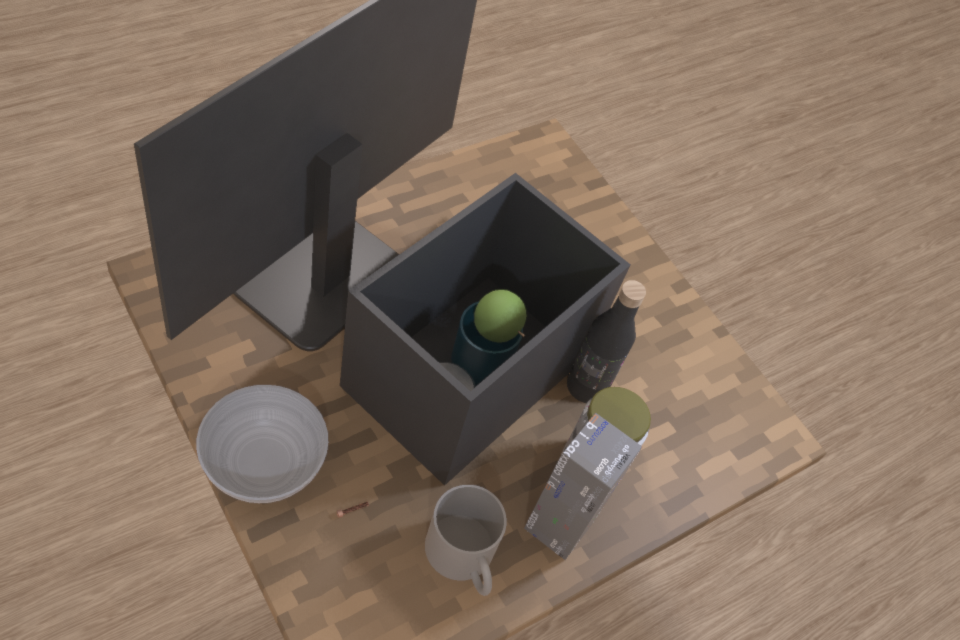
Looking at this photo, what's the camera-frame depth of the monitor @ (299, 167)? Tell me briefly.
Close to 1.18 meters.

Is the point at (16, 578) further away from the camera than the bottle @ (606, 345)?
Yes.

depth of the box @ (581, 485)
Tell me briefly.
1.11 meters.

